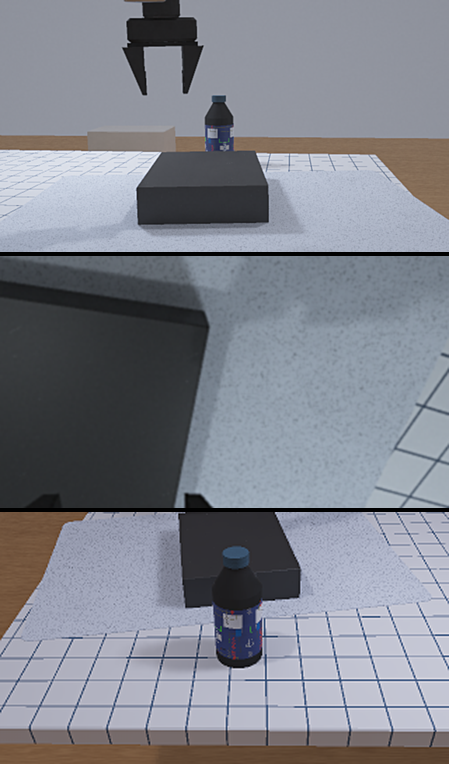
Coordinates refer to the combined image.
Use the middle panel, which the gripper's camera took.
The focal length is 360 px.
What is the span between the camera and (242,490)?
35.5cm

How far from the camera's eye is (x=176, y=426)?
0.26 meters

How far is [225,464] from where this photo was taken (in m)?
0.34

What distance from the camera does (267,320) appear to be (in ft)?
0.96

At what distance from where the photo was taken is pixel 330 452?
348 millimetres

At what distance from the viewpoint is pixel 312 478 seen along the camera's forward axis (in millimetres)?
358

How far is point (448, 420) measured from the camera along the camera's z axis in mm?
350

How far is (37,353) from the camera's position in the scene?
0.23 meters

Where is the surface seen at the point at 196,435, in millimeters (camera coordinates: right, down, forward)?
(-27, 49, 325)

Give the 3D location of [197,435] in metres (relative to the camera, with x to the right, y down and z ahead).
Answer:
(-0.026, 0.049, 0.325)
